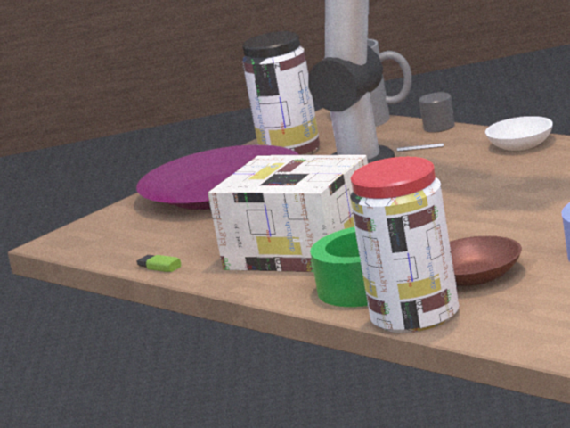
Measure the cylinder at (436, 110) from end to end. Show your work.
True size ≈ 5.1 cm
Opposite edges: (434, 93), (440, 131)
Size in pixels = √((440 − 434)² + (131 − 93)²) = 38 px
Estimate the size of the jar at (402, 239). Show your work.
True size ≈ 17.0 cm
Opposite edges: (390, 158), (416, 331)
Size in pixels = √((416 − 390)² + (331 − 158)²) = 175 px
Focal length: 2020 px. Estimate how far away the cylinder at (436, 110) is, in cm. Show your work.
Distance from the camera = focal length × true size / size in pixels = 2020 × 5.1 / 38 = 271.1 cm
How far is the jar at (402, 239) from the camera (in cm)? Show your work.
Distance from the camera = focal length × true size / size in pixels = 2020 × 17.0 / 175 = 196.2 cm
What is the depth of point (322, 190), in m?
2.121
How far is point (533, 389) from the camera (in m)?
1.842
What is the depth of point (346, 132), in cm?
236.4
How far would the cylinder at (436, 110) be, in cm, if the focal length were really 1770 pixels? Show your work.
Distance from the camera = focal length × true size / size in pixels = 1770 × 5.1 / 38 = 237.6 cm
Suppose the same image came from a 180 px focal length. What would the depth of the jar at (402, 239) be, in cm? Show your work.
Distance from the camera = focal length × true size / size in pixels = 180 × 17.0 / 175 = 17.5 cm
